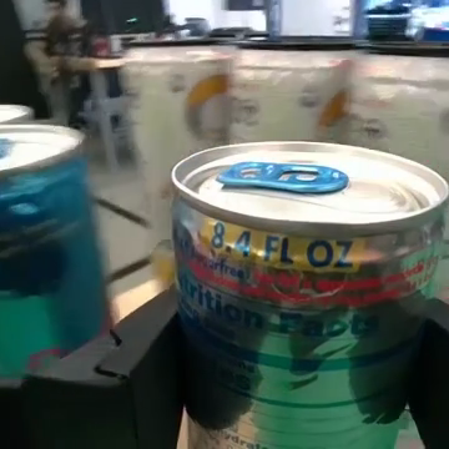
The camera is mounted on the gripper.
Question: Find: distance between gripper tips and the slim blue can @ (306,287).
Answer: Distance is 4.6 cm.

